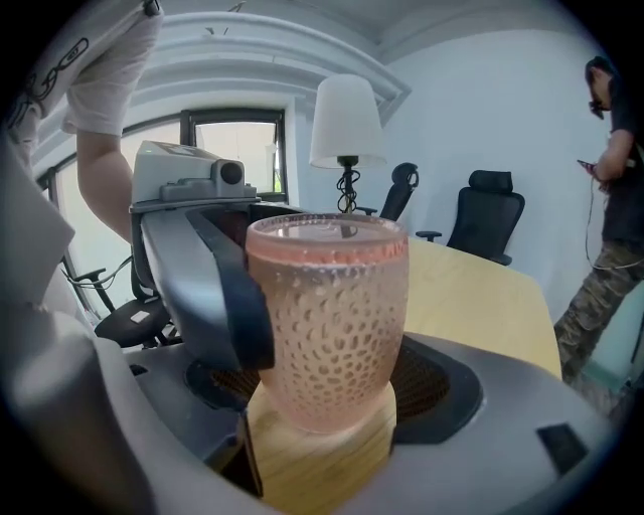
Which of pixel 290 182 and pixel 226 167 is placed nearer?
pixel 226 167

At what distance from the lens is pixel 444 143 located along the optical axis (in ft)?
2.946

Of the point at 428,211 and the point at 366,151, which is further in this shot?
the point at 428,211

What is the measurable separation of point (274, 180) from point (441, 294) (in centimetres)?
183.8

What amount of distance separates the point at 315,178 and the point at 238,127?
2.980 ft

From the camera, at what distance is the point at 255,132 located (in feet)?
3.849

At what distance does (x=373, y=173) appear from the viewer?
5.254ft

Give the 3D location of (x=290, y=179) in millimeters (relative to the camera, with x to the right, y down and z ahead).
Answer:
(-300, -713, 1306)

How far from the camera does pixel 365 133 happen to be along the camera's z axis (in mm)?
209

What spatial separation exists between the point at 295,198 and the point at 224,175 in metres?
1.290

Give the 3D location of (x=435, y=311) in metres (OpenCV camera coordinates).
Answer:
(0.158, 0.077, 0.180)

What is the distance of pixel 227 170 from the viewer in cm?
11.3

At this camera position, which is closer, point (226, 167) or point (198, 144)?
point (226, 167)

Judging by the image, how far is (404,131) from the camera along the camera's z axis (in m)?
1.158

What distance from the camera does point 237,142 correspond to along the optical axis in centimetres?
116.0

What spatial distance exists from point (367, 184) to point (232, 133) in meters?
1.502

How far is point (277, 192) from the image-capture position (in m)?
1.432

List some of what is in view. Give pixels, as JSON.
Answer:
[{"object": "thick pink band", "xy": [328, 246]}]
